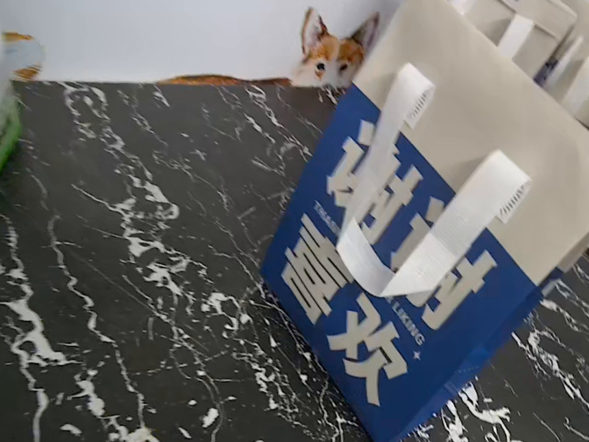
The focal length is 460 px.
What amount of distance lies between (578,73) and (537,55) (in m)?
0.057

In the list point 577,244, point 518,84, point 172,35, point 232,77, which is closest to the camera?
point 577,244

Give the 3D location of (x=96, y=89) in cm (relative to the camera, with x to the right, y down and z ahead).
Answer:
(-20.4, -12.8, 58.1)

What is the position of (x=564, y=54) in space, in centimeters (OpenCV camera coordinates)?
(33.1, -19.4, 53.5)

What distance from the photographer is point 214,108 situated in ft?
2.045

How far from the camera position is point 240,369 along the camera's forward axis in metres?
0.379

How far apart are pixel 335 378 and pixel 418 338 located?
0.313 ft

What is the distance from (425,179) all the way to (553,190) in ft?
0.276

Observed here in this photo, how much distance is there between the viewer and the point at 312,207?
38.5cm

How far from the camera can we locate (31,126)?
51.2cm

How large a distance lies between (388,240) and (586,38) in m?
0.389

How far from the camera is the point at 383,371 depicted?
336 mm

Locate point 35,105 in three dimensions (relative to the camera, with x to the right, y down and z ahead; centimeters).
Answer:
(-24.3, -10.0, 53.5)

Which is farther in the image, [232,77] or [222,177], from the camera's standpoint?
[232,77]

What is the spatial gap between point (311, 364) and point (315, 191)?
14.0cm

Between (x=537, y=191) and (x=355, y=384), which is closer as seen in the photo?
(x=537, y=191)

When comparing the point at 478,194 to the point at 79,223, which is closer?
the point at 478,194

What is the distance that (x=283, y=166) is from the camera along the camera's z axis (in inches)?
22.92

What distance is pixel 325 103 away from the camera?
0.724 metres

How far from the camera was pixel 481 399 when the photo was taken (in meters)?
0.414

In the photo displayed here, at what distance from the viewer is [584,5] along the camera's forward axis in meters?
0.579

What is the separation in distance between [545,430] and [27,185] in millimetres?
524

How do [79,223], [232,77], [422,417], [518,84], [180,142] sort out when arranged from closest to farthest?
1. [518,84]
2. [422,417]
3. [79,223]
4. [180,142]
5. [232,77]
